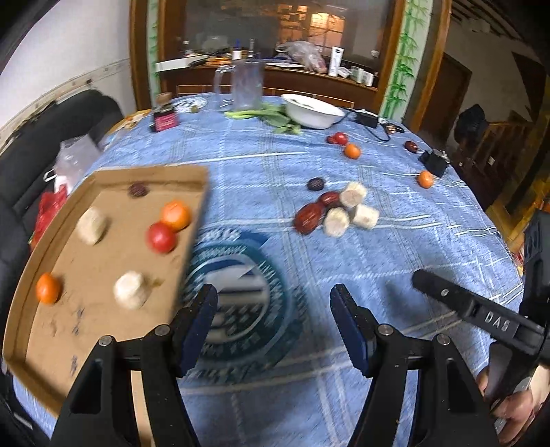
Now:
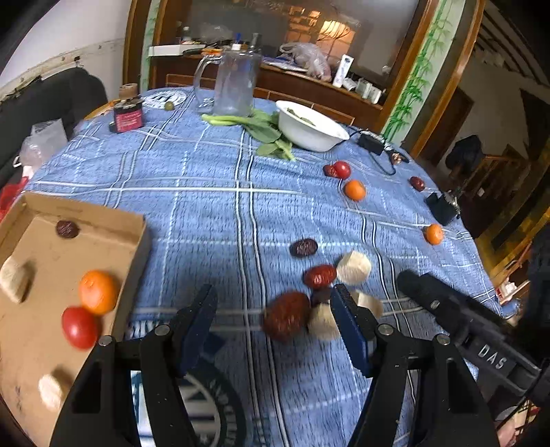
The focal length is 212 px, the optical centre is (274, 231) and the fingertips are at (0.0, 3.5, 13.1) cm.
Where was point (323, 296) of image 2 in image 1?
[332, 206]
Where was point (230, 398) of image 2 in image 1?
[277, 273]
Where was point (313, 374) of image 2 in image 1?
[333, 257]
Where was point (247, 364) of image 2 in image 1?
[286, 250]
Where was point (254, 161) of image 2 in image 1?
[273, 137]
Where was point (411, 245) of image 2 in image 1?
[403, 185]
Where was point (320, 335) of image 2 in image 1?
[335, 232]
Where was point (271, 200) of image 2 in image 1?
[289, 160]
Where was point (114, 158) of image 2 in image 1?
[166, 145]
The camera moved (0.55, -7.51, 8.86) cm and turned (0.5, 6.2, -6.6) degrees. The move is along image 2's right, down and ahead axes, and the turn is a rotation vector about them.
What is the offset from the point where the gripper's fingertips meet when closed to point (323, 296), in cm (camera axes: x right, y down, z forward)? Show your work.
In image 1: (332, 206)
Lens distortion: small
Without the rotation = (332, 206) rotated by (-0.5, -6.2, 6.6) degrees = (310, 214)
Shift in y = 214 - 296 = -82 px
Pixels from centre = 214 - 231 = -17 px
Depth = (focal length × move down - pixels from centre × move ahead) / shift = (212 × (-7.51) - (-17) × 8.86) / (-82) = (-1592.12 - (-150.62)) / (-82) = -1441.5 / (-82) = 17.6 cm
Right of the camera ≈ 4.3 cm
Down from the camera ≈ 5.7 cm
From the fingertips = (right, down, depth) - fingertips = (4.3, 5.7, 17.6) - (0.0, 3.5, 13.1) = (4.3, 2.2, 4.5) cm
If I closed now, would that point be between the fingertips? no
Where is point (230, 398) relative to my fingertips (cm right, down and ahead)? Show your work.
In image 1: (277, 273)
Lens distortion: too large to triangulate
Depth by eye ≈ 11.1 cm
Right of the camera ≈ -3.0 cm
Down from the camera ≈ 11.5 cm
From the fingertips = (right, down, depth) - fingertips = (-3.0, 11.5, 11.1) - (0.0, 3.5, 13.1) = (-3.0, 8.0, -2.0) cm
If I closed now, would that point be between the fingertips? no
